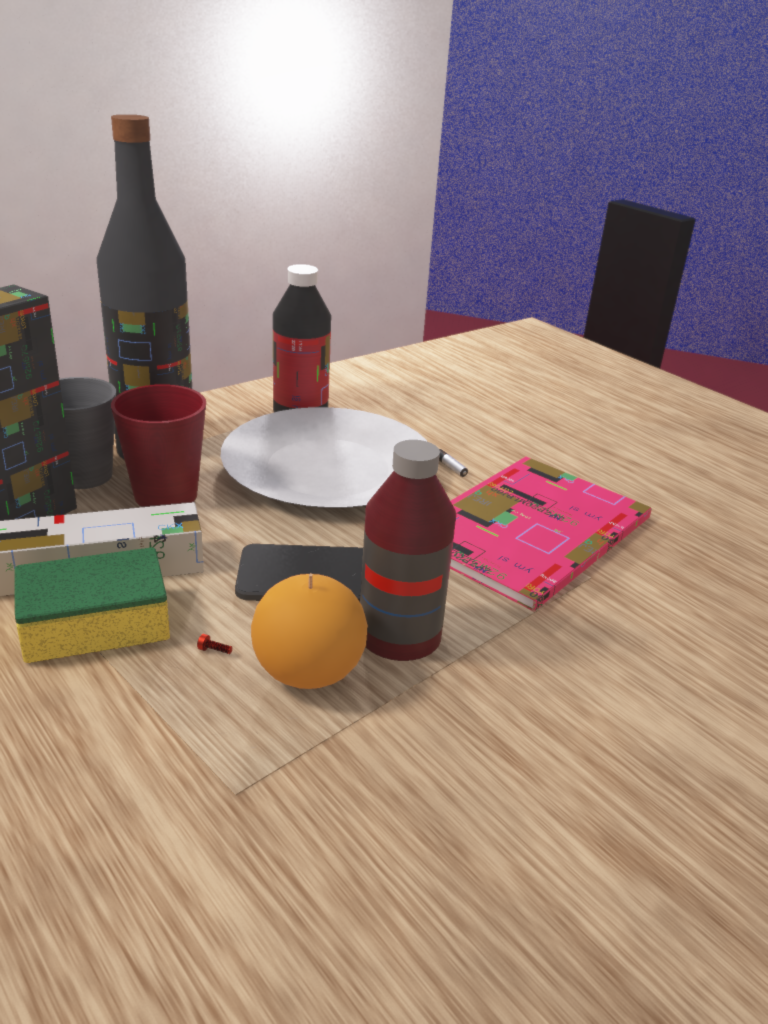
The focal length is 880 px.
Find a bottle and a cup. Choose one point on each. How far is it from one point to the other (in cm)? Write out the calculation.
Bottle: pixel (301, 344), depth: about 90.0 cm
Cup: pixel (161, 444), depth: about 73.0 cm
Offset across the image: about 15.2 cm
Depth offset = 90.0 - 73.0 = 17.0 cm
Distance = sqrt(offset across the image^2 + depth offset^2) = sqrt(15.2^2 + 17.0^2) = 22.8 cm
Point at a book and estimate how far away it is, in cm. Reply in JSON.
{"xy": [537, 530], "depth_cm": 76.4}
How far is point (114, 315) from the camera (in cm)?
77.1
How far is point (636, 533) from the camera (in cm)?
79.3
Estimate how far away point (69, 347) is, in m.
1.135
